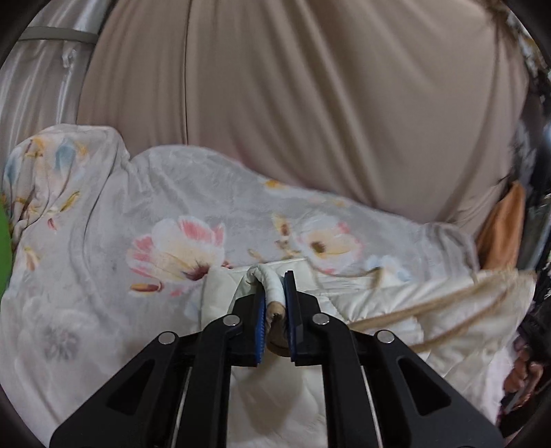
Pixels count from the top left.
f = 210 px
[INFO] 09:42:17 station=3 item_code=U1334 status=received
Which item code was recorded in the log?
The recorded item code is U1334.
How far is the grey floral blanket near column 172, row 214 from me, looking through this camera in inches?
15.4 in
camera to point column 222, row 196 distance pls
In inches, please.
18.7 in
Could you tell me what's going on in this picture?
A black two-fingered gripper reaches in from the bottom of the view towards a shiny, pale cloth. Behind it is grey fabric printed with large flowers, and a plain taupe cloth is draped further back. The edges of the scene are blurry and look cluttered.
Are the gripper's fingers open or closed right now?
The fingers look closed, with some fabric pinched at their tips.
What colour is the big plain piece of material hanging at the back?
It is a greyish brown, or taupe.
